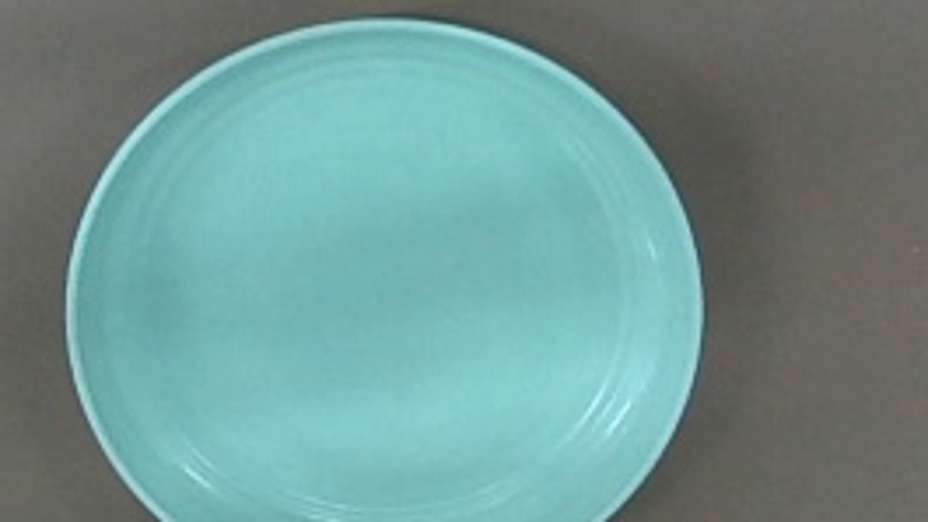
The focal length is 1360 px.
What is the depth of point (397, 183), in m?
0.430
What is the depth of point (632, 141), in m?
0.407
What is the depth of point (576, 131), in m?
0.419
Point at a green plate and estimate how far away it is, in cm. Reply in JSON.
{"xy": [386, 282], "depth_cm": 44.1}
